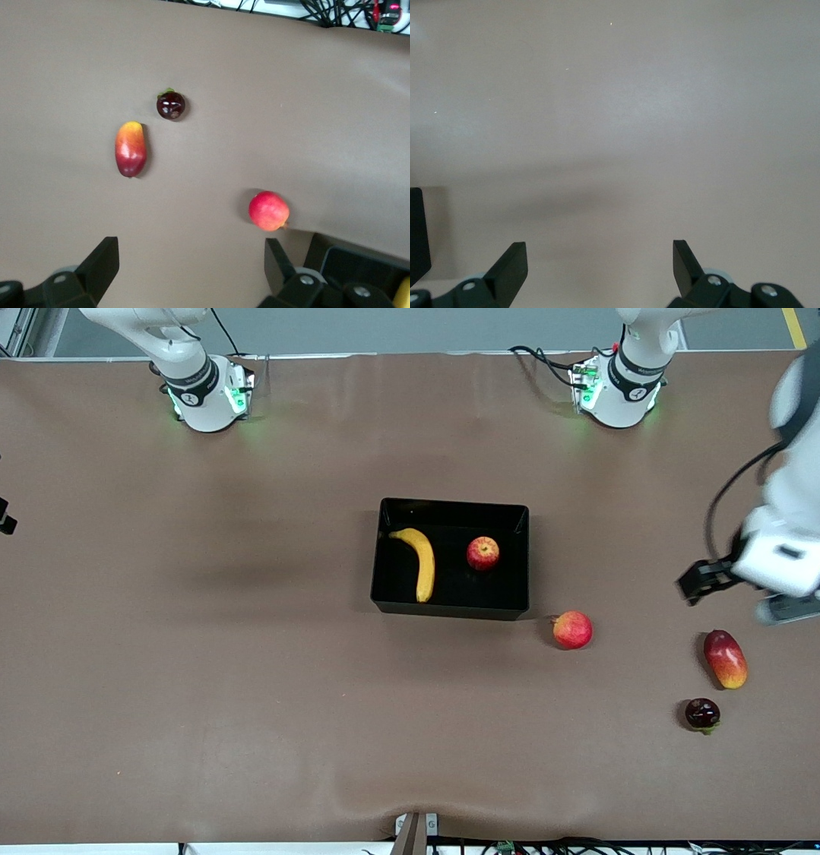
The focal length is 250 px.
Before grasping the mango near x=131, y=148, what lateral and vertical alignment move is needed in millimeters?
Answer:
150 mm left; 47 mm up
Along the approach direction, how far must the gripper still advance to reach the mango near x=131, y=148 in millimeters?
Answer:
approximately 362 mm
